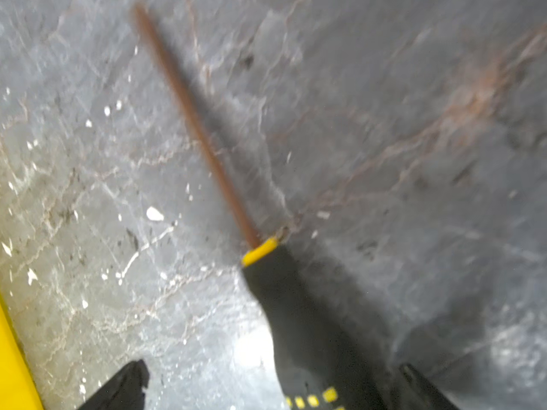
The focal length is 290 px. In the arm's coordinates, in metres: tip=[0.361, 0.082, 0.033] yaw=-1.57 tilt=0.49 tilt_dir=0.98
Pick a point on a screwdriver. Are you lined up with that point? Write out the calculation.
Screwdriver: at (328, 387)
Where the gripper would land: (274, 363)
Offset right in the image ≈ 0.019 m
Offset up in the image ≈ -0.001 m
Image right, in the arm's axes = (cos(yaw), sin(yaw)) = (cos(-1.57), sin(-1.57)) = (0.001, -1.000)
Image up, in the arm's axes = (-sin(yaw), cos(yaw)) = (1.000, 0.001)
Move = offset right * image right + offset up * image up = 0.019 * (0.001, -1.000) + (-0.001) * (1.000, 0.001) = (-0.001, -0.019) m
Goal = tip + move = (0.361, 0.082) + (-0.001, -0.019) = (0.360, 0.063) m
Distance to move = sqrt((-0.001)^2 + (-0.019)^2) = 0.019 m
Lined up (within 0.02 m)? 0.019 < 0.02, so yes
